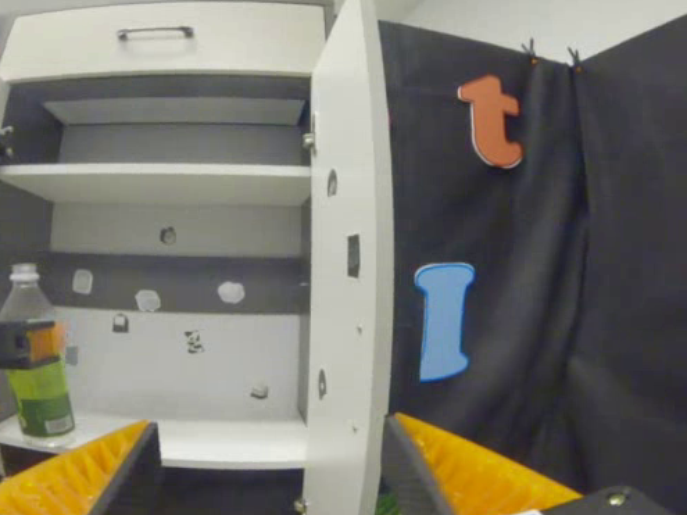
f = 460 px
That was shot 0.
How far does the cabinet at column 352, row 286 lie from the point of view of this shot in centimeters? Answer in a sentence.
The camera's distance to the cabinet at column 352, row 286 comes out to 38.6 centimetres.

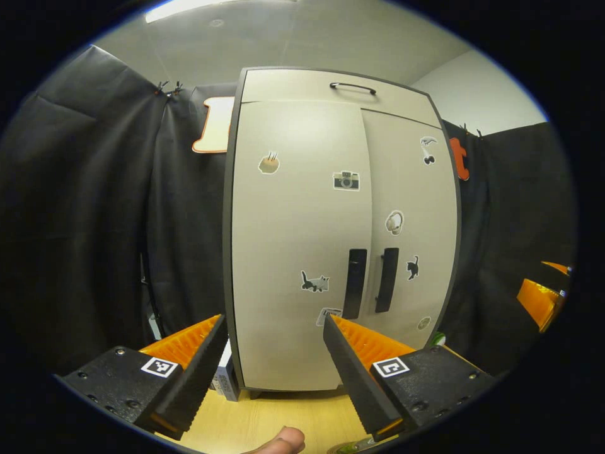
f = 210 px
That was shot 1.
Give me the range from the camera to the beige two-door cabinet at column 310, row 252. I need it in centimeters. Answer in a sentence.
The camera depth at the beige two-door cabinet at column 310, row 252 is 33.6 centimetres.

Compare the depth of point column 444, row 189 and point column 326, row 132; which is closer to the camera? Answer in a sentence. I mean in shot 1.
When point column 444, row 189 and point column 326, row 132 are compared by distance to the camera, the closer is point column 326, row 132.

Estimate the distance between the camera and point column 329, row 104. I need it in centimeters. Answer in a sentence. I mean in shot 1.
The camera sees point column 329, row 104 at a depth of 33.3 centimetres.

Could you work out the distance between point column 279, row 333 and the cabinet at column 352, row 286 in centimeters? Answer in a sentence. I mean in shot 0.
The straight-line distance between point column 279, row 333 and the cabinet at column 352, row 286 is 50.4 centimetres.

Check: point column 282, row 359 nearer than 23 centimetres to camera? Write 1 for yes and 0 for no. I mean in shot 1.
0

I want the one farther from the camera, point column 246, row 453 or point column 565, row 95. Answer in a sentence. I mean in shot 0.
Of the pair point column 246, row 453 and point column 565, row 95, the one farther out is point column 565, row 95.

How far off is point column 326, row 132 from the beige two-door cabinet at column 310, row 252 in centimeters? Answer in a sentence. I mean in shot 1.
A straight line from the beige two-door cabinet at column 310, row 252 to point column 326, row 132 would be 24.7 centimetres long.

